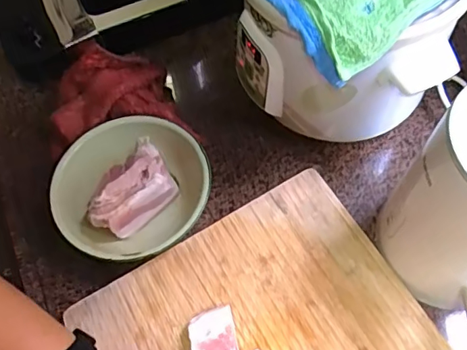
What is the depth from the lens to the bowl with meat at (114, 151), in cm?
56.2
